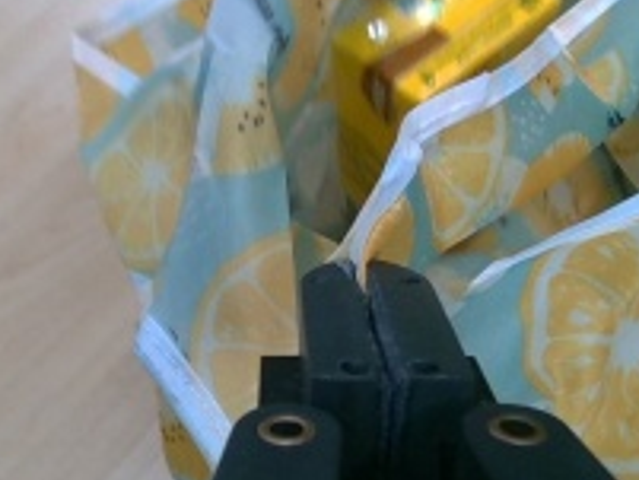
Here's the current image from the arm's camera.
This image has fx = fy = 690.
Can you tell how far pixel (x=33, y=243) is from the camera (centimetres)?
It's about 31.8 cm away.
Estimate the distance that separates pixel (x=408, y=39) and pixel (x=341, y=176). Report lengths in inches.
Close to 2.5 in.
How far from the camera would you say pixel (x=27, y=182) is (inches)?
Its depth is about 13.2 in.
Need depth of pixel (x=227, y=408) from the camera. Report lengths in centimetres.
Roughly 16.5 cm.
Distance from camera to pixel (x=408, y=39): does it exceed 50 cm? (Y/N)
N
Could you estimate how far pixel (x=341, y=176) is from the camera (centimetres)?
The camera is 26.7 cm from pixel (x=341, y=176).
